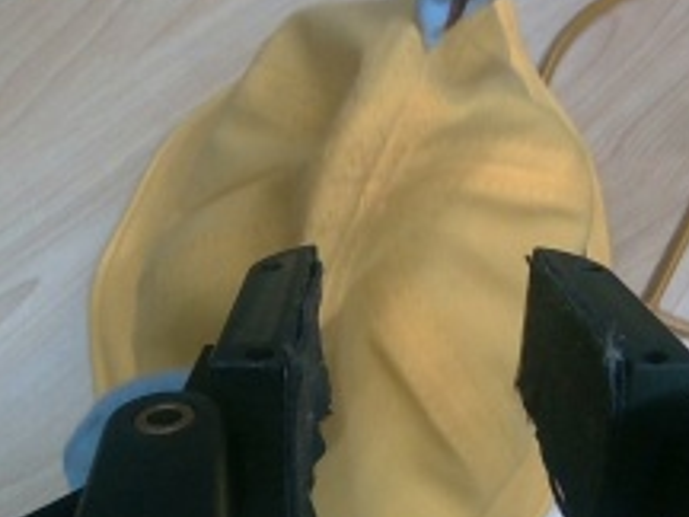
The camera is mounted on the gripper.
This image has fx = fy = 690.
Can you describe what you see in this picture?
A yellow, wrinkled fabric item with bits of blue and a tan cord nearby lies on a pale wood-grain surface, with two dark gripper jaws in front of it.
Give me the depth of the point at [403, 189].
The point at [403, 189] sits 15.4 centimeters from the camera.
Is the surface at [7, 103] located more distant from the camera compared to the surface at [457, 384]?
Yes
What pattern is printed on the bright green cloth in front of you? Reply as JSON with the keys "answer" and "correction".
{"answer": null, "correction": "The cloth is yellow, not bright green, and it looks plain with no printed pattern."}
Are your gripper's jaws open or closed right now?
The jaws are open, with a gap between them.
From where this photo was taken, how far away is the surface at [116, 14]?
The camera sees the surface at [116, 14] at a depth of 28.9 centimeters.
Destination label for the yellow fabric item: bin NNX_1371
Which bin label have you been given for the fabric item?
Bin NNX_1371
